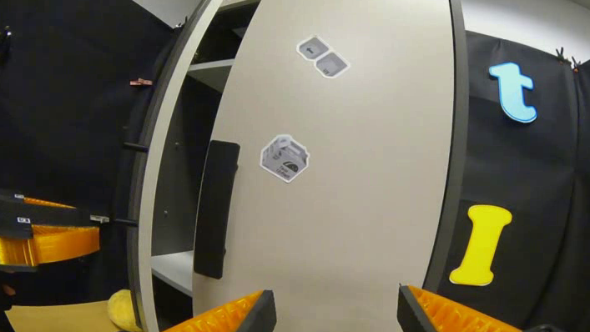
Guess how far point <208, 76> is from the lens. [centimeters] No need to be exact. 50cm.
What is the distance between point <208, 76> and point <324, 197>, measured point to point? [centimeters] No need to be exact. 39cm.
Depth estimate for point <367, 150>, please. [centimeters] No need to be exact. 28cm.
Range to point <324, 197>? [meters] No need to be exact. 0.29m.
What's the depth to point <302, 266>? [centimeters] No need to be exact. 28cm.
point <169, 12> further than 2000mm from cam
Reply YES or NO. NO.
